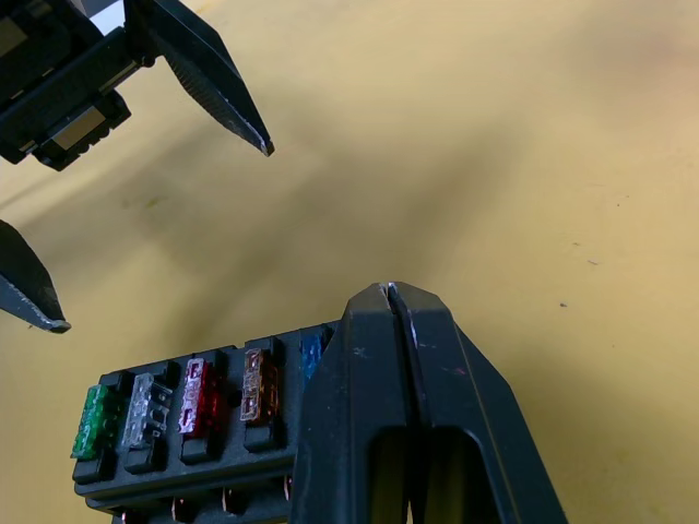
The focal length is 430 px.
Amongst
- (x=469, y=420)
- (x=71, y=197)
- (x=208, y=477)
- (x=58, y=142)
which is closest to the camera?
(x=469, y=420)

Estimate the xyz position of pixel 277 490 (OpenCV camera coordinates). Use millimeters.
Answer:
(-21, 68, 124)

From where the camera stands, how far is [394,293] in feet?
0.30

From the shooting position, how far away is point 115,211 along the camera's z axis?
0.25m

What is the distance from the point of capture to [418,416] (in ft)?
0.20

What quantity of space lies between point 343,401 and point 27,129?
152mm

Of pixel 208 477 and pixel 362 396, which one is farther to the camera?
pixel 208 477

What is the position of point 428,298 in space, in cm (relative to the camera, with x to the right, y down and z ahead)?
(1.6, 0.8, 8.4)

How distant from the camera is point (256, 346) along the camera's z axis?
12.8 cm

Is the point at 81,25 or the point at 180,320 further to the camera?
the point at 180,320

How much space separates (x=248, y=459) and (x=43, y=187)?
27.4cm

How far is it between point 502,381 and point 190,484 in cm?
9.6

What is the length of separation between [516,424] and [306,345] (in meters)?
0.07

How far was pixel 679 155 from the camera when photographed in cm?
17.0

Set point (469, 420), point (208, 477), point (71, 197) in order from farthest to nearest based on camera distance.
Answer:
point (71, 197) → point (208, 477) → point (469, 420)

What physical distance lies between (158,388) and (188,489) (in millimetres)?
30

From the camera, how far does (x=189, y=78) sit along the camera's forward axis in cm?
13.9

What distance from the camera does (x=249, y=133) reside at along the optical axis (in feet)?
0.43

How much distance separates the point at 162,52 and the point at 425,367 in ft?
0.45

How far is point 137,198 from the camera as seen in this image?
0.25 m

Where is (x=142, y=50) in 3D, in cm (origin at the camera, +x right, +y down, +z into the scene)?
(-7.4, -7.4, 15.3)

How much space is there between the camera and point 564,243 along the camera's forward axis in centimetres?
16.1

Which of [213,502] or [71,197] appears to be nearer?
[213,502]
